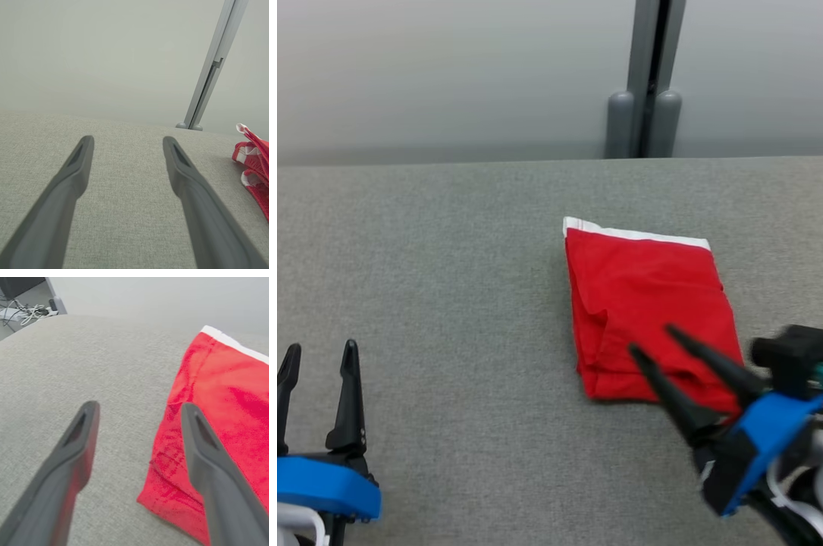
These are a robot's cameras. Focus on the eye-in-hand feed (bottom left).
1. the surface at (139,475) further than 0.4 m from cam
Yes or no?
No.
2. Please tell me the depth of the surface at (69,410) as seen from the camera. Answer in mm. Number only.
321
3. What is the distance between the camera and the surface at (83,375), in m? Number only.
0.370
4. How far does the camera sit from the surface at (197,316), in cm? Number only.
72.7
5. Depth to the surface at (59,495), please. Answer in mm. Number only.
73
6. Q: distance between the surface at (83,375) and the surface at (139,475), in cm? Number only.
18.6
